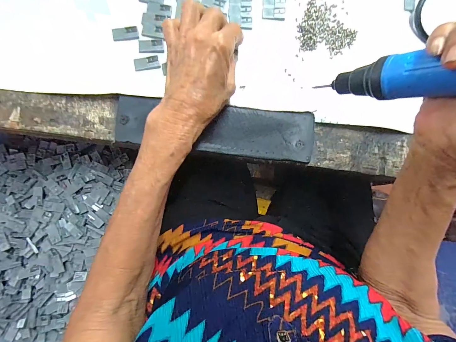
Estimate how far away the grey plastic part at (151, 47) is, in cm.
26.9
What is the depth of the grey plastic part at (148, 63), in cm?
26.6
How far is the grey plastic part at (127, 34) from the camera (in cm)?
26.7
